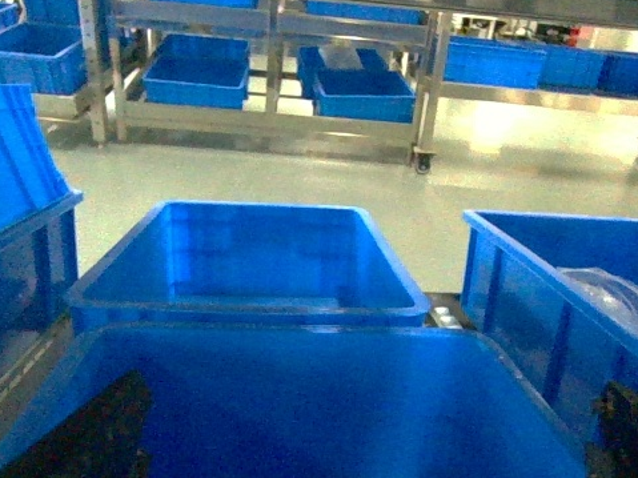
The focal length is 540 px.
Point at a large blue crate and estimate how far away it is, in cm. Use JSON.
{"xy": [199, 261], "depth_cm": 87.4}
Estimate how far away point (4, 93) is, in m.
0.68
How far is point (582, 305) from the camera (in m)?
0.54
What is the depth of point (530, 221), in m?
0.90
